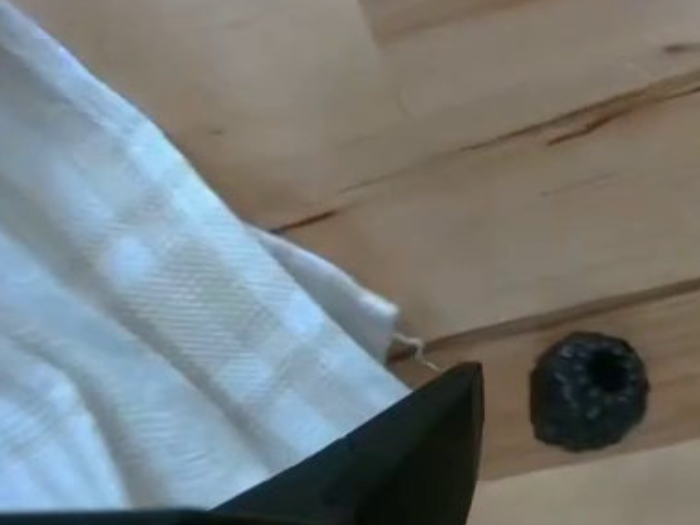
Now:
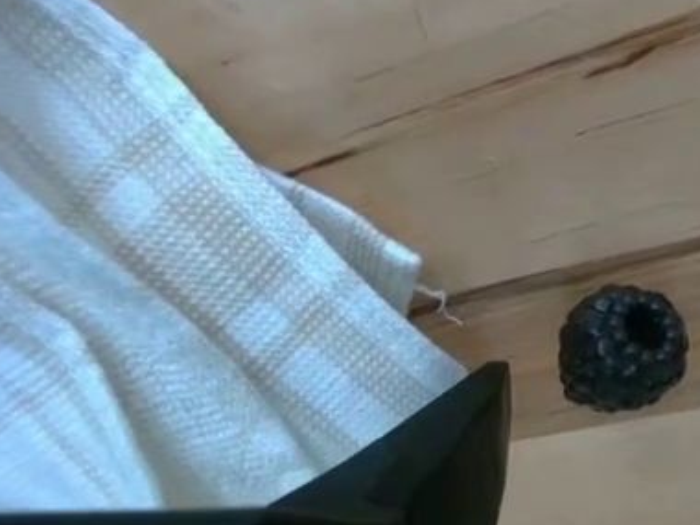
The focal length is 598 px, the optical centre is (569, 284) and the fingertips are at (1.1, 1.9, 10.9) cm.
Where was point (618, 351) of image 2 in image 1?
[583, 394]
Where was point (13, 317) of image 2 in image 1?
[12, 370]
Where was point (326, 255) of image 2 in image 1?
[309, 307]
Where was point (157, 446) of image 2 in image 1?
[144, 490]
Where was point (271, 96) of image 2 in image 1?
[260, 162]
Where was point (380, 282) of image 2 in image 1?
[359, 332]
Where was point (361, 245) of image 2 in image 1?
[342, 297]
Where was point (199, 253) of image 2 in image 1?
[190, 307]
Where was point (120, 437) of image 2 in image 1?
[110, 482]
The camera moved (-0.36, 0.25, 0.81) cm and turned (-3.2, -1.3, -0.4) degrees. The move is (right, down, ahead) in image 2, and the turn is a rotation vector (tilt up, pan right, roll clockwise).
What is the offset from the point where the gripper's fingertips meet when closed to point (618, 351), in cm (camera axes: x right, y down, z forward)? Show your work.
In image 1: (583, 394)
Lens distortion: small
With the camera's turn undone = (583, 394) rotated by (3.2, 1.3, 0.4) degrees = (596, 360)
Disparity in x = 596 - 618 = -22 px
Pixels from centre = 596 - 569 = 27 px
Depth = (focal length * move right - pixels from centre * move ahead) / disparity = (598 * (-0.36) - 27 * 0.81) / (-22) = (-215.28 - 21.87) / (-22) = -237.15 / (-22) = 10.8 cm
Right of the camera = (x - centre x) * depth / focal length = (618 - 569) * 10.8 / 598 = 0.9 cm
Down from the camera = (y - centre y) * depth / focal length = (351 - 284) * 10.8 / 598 = 1.2 cm
From the fingertips = (right, down, depth) - fingertips = (0.9, 1.2, 10.8) - (1.1, 1.9, 10.9) = (-0.2, -0.7, -0.1) cm
Would the fingertips close on that exact spot? yes
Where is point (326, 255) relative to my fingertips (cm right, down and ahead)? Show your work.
In image 1: (309, 307)
Lens distortion: small
With the camera's turn undone = (309, 307) rotated by (3.2, 1.3, 0.4) degrees = (325, 272)
Disparity in y = 272 - 255 = 17 px
Pixels from centre = 272 - 284 = -12 px
Depth = (focal length * move down - pixels from centre * move ahead) / disparity = (598 * 0.25 - (-12) * 0.81) / 17 = (149.5 - (-9.72)) / 17 = 159.22 / 17 = 9.4 cm
Right of the camera = (x - centre x) * depth / focal length = (326 - 569) * 9.4 / 598 = -3.8 cm
Down from the camera = (y - centre y) * depth / focal length = (255 - 284) * 9.4 / 598 = -0.5 cm
From the fingertips = (right, down, depth) - fingertips = (-3.8, -0.5, 9.4) - (1.1, 1.9, 10.9) = (-4.9, -2.4, -1.5) cm
Would the fingertips close on that exact spot? no
